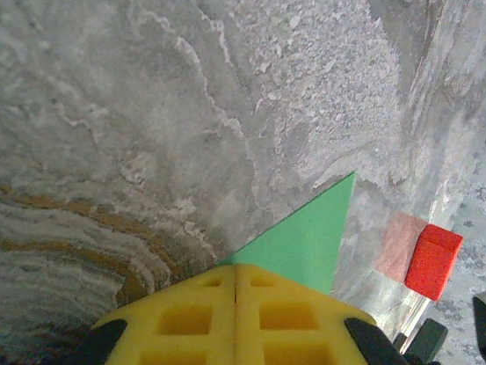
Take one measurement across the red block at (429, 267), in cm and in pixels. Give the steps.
Real size ~ 6.4 cm
Endpoints: (420, 293), (444, 230)
Size in pixels = sqrt((444 - 420)**2 + (293 - 230)**2) = 67 px
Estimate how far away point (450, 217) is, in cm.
44.8
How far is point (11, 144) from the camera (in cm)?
4.4
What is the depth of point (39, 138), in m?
0.046
